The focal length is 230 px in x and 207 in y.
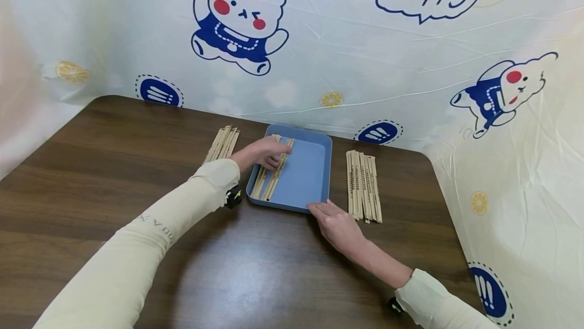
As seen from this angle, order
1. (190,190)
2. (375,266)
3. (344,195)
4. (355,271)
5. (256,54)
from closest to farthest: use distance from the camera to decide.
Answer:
(190,190), (375,266), (355,271), (256,54), (344,195)

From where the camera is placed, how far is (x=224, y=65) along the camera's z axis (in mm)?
564

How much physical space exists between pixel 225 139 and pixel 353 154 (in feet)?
1.20

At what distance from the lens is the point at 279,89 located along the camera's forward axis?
0.60 m

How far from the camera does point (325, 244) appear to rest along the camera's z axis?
497mm

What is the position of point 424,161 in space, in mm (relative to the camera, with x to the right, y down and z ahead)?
(434, -10, 732)

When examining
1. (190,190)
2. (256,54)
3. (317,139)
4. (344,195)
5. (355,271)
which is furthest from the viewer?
(317,139)

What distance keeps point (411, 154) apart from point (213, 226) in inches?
25.27

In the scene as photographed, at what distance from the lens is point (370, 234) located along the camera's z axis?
1.730 feet

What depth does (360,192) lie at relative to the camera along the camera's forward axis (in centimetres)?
59.3

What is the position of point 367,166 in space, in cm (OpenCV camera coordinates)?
(21.7, 0.7, 65.4)

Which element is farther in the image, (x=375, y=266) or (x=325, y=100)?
(x=325, y=100)

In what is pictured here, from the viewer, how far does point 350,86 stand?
22.12 inches

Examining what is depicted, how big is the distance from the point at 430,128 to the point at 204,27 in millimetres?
643

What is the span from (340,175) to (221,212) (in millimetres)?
321

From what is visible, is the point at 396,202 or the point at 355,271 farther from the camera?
the point at 396,202

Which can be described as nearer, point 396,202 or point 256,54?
point 256,54

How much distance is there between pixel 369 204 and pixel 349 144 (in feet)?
0.81

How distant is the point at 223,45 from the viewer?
51.8 cm

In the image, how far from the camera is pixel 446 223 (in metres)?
0.58

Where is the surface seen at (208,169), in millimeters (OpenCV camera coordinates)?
(-130, 8, 374)

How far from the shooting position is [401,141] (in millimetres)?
721

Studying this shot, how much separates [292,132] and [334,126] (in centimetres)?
12.9
